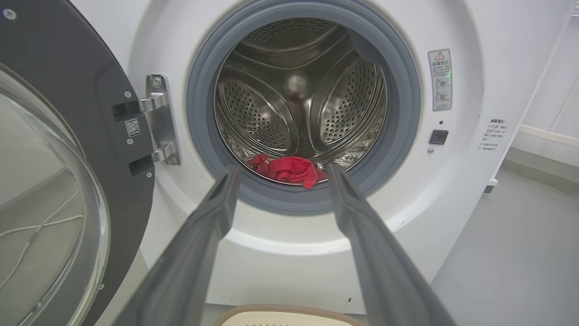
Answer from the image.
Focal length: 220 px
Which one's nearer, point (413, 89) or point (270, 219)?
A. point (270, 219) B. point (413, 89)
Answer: B. point (413, 89)
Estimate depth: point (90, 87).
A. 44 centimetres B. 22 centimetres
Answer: B. 22 centimetres
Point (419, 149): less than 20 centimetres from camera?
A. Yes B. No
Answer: B. No
